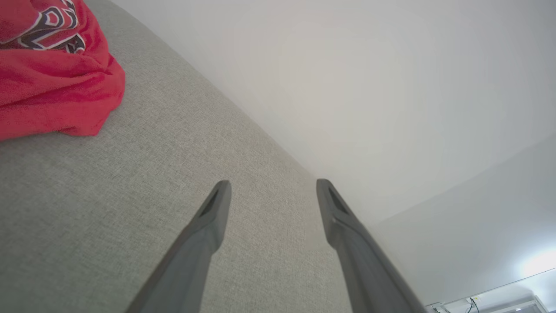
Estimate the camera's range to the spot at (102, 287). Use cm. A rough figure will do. 13
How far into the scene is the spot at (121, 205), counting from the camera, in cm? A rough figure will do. 16
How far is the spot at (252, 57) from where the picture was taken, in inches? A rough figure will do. 19
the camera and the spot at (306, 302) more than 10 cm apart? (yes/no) Yes.
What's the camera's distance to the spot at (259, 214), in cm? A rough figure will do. 25
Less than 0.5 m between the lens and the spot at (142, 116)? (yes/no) Yes.
